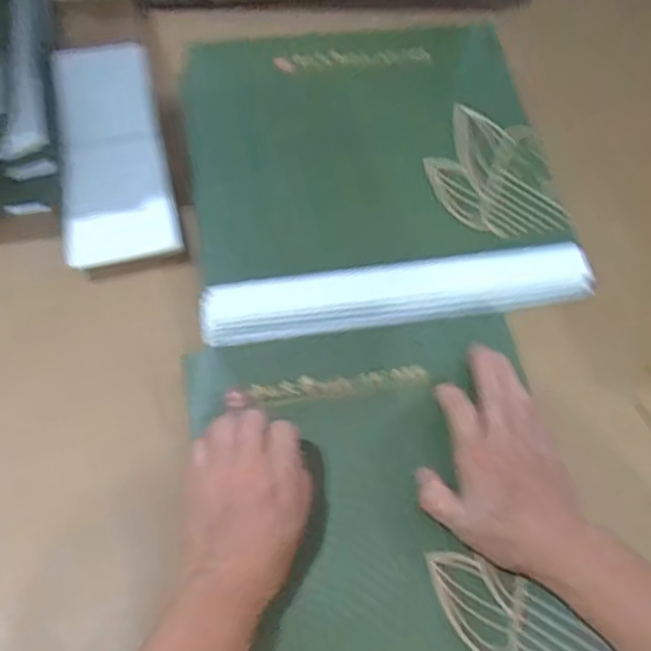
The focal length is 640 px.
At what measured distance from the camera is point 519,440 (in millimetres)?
453

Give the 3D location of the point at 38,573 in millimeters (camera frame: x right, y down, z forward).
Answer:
(-194, 168, 432)

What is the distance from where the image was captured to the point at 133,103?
0.645 meters

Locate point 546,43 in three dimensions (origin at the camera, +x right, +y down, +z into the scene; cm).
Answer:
(29.4, -37.5, 84.8)

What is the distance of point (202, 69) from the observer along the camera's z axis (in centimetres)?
62.0

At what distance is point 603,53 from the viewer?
0.829m

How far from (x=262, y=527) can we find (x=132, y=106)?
0.451 meters

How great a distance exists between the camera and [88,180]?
1.922ft

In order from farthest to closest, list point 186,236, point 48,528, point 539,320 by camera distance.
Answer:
point 186,236 > point 539,320 > point 48,528

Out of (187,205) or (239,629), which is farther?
(187,205)

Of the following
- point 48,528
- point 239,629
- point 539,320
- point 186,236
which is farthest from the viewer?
point 186,236

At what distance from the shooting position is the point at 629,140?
32.07 inches

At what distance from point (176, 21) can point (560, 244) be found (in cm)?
50.5

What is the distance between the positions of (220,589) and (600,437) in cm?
30.7

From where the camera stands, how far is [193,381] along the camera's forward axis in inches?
19.63

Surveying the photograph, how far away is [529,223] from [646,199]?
32.1 centimetres

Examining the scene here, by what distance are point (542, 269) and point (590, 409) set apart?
0.127m

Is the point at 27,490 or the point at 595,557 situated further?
the point at 27,490

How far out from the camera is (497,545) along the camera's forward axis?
419mm

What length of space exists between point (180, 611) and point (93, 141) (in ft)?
1.457

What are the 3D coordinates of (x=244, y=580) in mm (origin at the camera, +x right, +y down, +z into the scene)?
(-49, 153, 384)

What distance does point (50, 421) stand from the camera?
0.499m

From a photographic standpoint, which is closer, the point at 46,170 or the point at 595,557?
the point at 595,557
